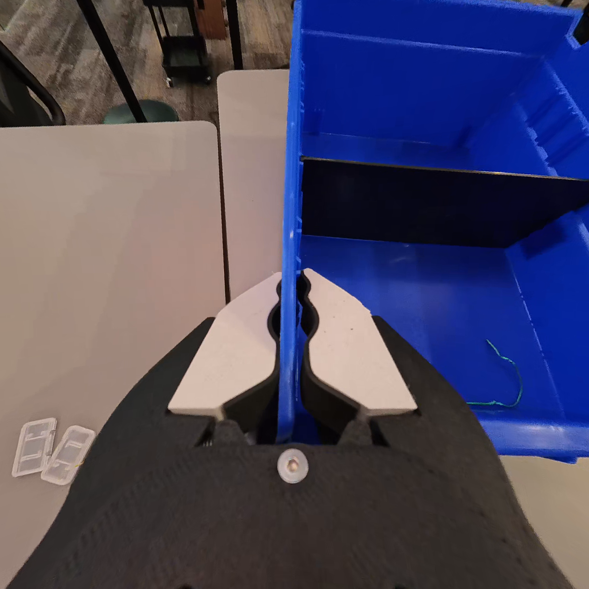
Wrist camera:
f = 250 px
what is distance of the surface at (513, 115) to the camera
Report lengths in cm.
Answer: 21.8 centimetres
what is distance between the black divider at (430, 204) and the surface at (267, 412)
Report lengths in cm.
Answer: 17.1 centimetres
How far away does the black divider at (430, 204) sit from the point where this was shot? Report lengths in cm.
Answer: 17.1 centimetres
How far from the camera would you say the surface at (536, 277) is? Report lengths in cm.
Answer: 19.0 centimetres
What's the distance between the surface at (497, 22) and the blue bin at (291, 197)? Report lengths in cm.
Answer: 23.2 centimetres
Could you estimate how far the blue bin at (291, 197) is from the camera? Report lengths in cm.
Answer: 11.4 centimetres
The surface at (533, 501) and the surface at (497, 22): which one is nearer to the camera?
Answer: The surface at (533, 501)
